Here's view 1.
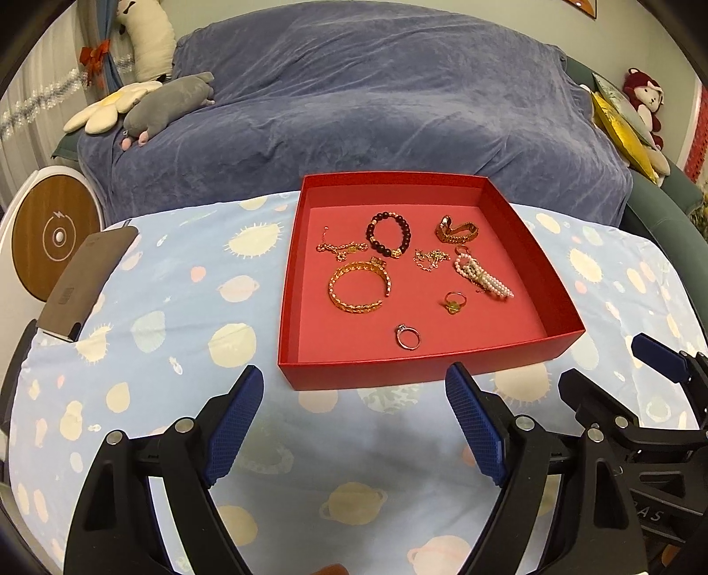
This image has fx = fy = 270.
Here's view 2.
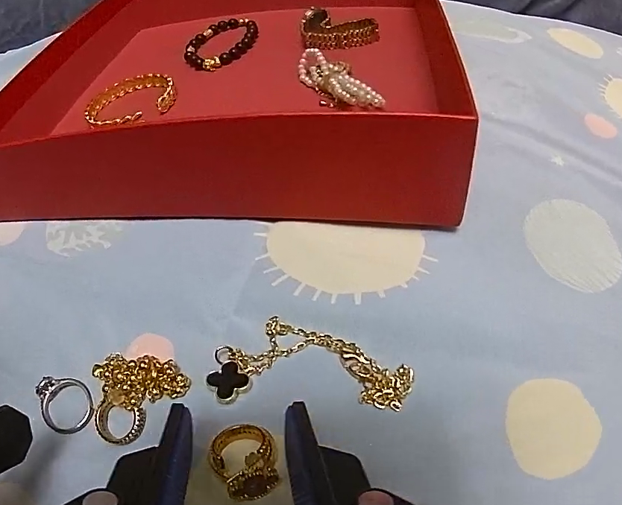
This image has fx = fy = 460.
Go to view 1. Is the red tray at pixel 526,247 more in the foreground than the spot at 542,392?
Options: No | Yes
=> No
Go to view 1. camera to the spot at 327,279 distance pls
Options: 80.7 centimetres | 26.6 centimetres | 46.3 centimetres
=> 26.6 centimetres
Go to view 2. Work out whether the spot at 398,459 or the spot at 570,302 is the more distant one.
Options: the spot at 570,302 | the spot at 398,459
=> the spot at 570,302
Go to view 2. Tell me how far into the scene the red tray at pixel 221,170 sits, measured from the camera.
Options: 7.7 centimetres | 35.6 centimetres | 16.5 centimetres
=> 16.5 centimetres
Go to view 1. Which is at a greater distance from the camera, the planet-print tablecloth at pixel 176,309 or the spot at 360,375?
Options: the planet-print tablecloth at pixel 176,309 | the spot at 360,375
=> the planet-print tablecloth at pixel 176,309
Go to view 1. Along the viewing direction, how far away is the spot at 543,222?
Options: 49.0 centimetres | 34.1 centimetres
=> 34.1 centimetres
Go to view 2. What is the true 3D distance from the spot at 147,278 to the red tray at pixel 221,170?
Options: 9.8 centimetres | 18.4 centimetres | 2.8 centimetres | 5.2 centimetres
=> 5.2 centimetres
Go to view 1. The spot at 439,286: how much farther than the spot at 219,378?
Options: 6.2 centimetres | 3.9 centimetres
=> 6.2 centimetres
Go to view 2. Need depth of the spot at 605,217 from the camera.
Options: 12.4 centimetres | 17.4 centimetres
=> 17.4 centimetres
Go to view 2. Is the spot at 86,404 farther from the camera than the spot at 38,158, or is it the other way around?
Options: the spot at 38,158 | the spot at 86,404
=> the spot at 38,158
